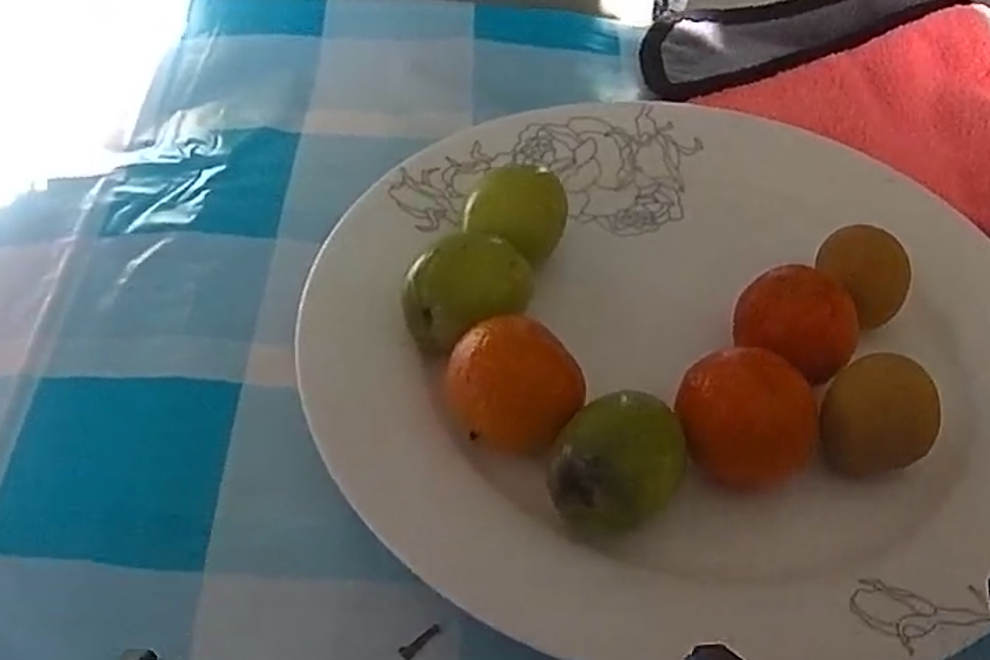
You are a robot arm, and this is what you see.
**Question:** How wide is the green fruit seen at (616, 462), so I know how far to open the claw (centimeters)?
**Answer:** Approximately 3.0 cm.

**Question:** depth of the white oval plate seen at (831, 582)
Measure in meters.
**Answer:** The camera is 0.209 m from the white oval plate seen at (831, 582).

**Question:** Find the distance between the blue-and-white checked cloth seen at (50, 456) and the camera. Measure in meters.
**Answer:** 0.247 m from the camera.

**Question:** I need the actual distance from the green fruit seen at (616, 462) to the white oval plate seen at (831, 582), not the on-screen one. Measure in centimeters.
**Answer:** Just about 5.5 cm.

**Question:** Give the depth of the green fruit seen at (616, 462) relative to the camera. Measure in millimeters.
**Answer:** Close to 211 mm.

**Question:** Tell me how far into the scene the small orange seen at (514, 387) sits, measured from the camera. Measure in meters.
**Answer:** It's 0.227 m away.

